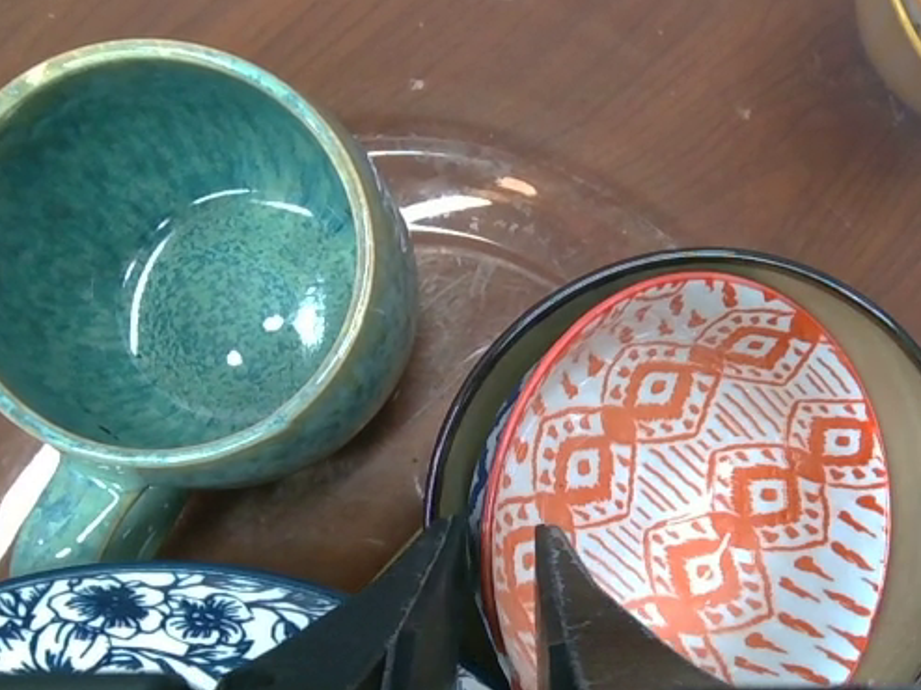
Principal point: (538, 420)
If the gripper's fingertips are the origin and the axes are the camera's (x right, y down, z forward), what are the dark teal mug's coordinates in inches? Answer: [-4.1, -2.7, 3.0]
